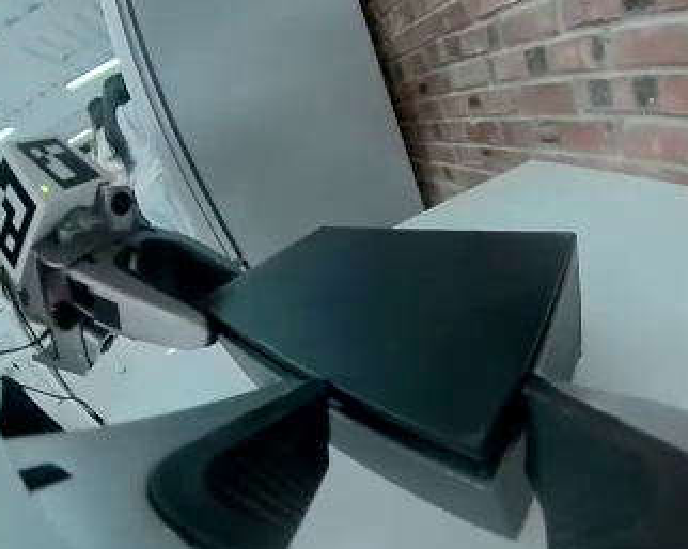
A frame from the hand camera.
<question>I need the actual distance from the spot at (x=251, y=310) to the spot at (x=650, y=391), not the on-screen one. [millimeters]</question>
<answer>~223 mm</answer>
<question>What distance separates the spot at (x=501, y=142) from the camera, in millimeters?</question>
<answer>~528 mm</answer>
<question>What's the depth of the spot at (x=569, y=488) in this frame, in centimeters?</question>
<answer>~5.9 cm</answer>
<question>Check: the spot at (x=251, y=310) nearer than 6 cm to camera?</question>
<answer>no</answer>
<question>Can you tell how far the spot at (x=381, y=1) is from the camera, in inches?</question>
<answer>~25.0 in</answer>
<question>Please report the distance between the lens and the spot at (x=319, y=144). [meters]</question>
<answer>~0.729 m</answer>
